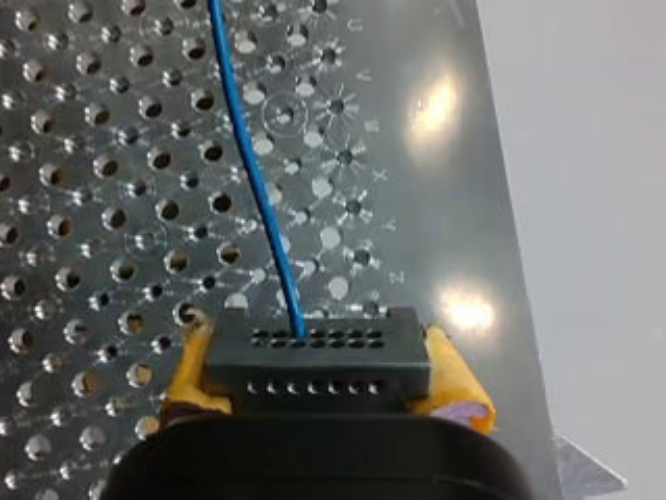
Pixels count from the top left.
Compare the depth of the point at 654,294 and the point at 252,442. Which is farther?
The point at 654,294.
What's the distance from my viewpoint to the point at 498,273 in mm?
247 mm.
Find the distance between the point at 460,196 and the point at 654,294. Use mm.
93 mm.
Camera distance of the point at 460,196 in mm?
247 mm.
